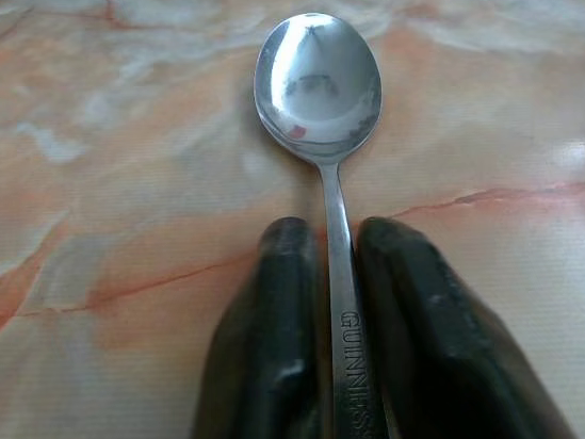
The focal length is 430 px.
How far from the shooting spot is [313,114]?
13.1cm

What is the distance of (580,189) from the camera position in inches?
4.36

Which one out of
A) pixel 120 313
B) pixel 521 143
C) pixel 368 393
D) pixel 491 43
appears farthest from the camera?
pixel 491 43

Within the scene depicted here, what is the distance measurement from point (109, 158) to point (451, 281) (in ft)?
0.328

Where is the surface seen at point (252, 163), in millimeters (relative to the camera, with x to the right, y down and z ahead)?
(-11, -16, 121)

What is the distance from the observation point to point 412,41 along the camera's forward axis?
151 mm

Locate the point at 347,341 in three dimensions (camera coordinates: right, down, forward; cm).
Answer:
(1.1, 2.3, 8.4)

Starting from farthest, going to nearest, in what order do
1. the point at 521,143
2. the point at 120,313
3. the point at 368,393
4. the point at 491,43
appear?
the point at 491,43, the point at 521,143, the point at 120,313, the point at 368,393

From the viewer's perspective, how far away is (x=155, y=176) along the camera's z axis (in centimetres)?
12.1

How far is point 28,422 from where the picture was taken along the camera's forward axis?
0.084 m

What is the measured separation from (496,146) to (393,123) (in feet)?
0.095

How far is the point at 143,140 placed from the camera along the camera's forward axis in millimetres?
130

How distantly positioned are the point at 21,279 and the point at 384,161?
0.316ft

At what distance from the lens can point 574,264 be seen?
0.323 ft

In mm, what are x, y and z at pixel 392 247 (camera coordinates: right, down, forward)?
(21, 6, 89)

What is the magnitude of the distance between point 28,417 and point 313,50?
0.119 meters

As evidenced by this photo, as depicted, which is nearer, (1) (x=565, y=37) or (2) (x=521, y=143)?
(2) (x=521, y=143)

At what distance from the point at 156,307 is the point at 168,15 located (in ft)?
0.423

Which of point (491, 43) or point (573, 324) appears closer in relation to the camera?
point (573, 324)

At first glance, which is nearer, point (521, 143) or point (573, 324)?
point (573, 324)

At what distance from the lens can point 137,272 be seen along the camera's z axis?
0.340 ft

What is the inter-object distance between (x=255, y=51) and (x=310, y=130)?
4.5 centimetres

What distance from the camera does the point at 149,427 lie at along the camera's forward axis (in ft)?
0.272
